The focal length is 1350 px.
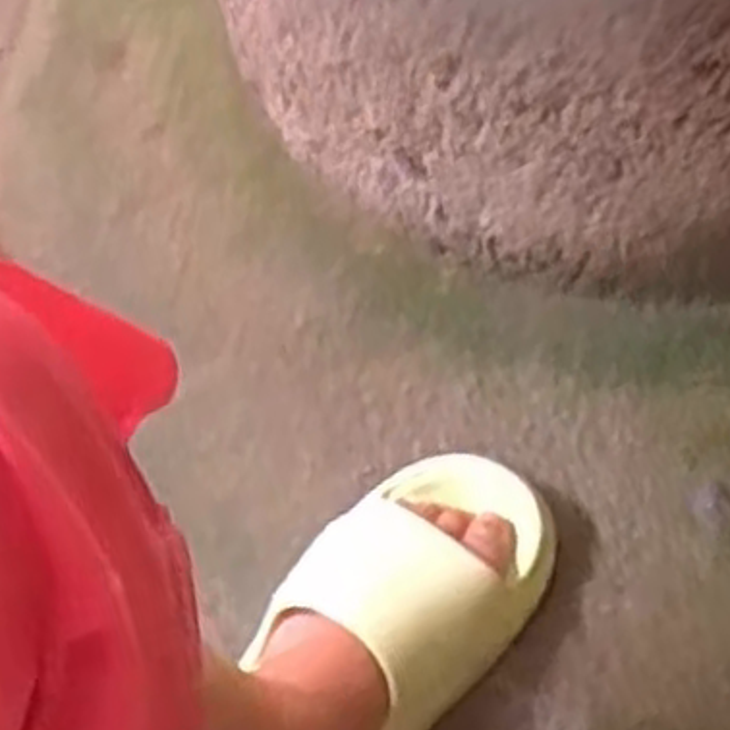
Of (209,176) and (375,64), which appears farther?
(209,176)

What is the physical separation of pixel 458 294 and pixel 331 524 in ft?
0.54

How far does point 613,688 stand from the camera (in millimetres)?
675

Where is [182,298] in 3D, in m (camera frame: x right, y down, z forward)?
(-0.117, -0.043, 0.864)

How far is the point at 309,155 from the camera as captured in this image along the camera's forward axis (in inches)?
32.98

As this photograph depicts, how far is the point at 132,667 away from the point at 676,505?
1.440 feet

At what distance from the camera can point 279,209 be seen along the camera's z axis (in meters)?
0.86

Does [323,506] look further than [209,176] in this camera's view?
No

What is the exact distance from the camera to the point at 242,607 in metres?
0.76

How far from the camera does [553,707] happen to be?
2.244 ft

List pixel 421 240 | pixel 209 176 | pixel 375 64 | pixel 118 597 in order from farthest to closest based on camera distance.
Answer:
1. pixel 209 176
2. pixel 421 240
3. pixel 375 64
4. pixel 118 597

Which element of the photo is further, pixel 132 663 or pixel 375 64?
pixel 375 64

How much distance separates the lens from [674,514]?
2.386 feet

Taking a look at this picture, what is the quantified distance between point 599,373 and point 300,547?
0.642ft

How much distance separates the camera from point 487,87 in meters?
0.69

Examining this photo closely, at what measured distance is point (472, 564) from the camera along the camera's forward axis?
0.69 metres

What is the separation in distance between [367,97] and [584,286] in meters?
0.17

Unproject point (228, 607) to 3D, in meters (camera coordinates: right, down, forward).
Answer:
(-0.076, 0.136, 0.762)

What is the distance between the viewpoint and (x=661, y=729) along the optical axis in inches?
26.24

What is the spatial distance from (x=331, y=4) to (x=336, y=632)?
0.32 meters

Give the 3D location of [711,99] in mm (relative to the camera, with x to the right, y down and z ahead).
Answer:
(169, -130, 653)

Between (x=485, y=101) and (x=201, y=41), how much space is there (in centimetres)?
33.5

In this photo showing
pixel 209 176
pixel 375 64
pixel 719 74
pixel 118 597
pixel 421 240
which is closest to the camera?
pixel 118 597
